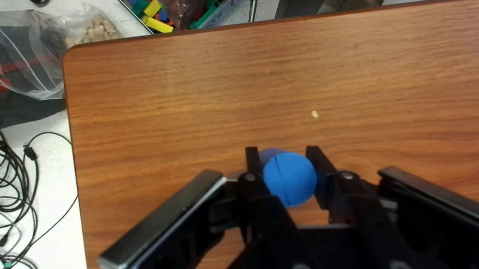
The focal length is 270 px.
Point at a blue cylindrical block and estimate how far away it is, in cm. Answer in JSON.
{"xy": [290, 179], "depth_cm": 14.3}
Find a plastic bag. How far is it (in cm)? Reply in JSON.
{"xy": [41, 56], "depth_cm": 83.0}
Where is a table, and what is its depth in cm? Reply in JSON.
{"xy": [187, 93], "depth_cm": 22.0}
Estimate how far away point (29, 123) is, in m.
1.070
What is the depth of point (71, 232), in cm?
108.0
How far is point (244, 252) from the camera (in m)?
0.086
